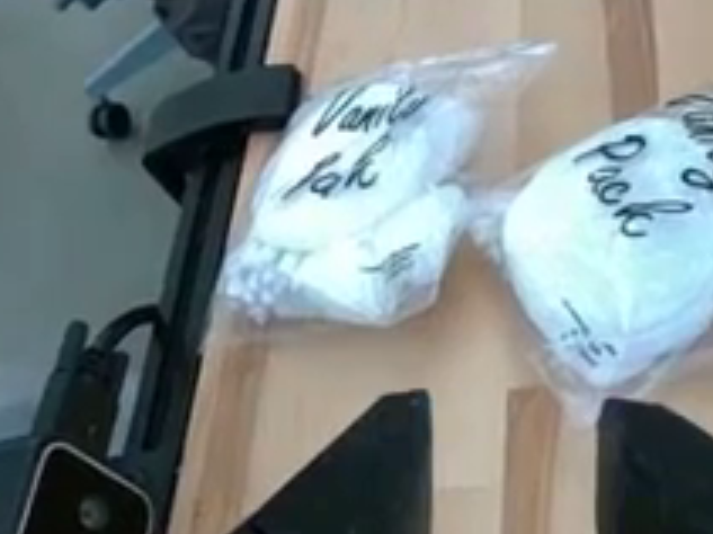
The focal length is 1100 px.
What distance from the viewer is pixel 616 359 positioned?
251mm

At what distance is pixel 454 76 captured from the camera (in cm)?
34.9

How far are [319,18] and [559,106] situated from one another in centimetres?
11.5

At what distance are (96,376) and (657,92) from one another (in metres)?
0.179

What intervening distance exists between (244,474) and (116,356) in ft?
0.166

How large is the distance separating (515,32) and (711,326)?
143 mm

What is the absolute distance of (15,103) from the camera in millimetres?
1984

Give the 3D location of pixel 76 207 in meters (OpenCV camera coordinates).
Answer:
(-0.439, -0.094, 1.748)

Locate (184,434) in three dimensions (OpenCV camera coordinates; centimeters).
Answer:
(-5.0, 4.9, 32.4)

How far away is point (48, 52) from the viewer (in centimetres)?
202.7

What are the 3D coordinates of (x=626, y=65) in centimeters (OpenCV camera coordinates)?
(8.2, -6.1, 32.6)

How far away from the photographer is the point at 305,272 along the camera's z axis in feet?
0.987

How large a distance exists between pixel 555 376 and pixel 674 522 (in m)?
0.199

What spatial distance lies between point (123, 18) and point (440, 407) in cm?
181.9

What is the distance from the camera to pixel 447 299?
0.307 metres

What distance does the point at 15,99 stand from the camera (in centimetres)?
199.1

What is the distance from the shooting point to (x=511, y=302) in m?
0.297

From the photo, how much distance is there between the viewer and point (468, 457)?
0.277m
